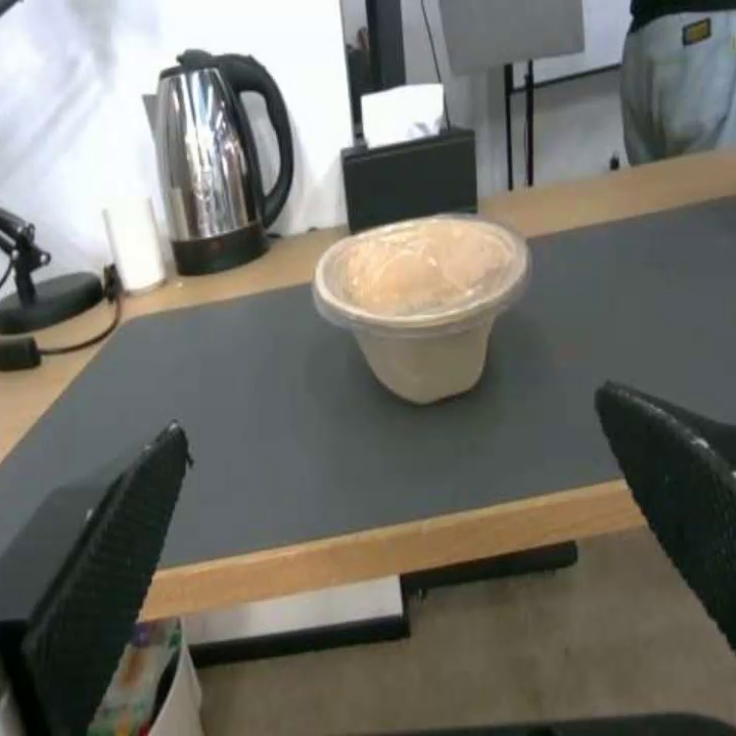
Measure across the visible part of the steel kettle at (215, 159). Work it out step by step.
Actual span ≈ 19.6 cm
Opposite edges: (158, 167), (292, 149)
Span in pixels = √((292 − 158)² + (167 − 149)²) = 135 px
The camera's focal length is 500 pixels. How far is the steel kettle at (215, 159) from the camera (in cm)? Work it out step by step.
Distance = focal length × actual span / span in pixels = 500 × 19.6 / 135 = 72.6 cm
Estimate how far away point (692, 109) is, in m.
1.11
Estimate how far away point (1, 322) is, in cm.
66.1
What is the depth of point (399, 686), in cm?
118.3
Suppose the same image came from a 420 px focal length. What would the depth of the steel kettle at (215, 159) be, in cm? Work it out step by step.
Distance = focal length × actual span / span in pixels = 420 × 19.6 / 135 = 61.0 cm
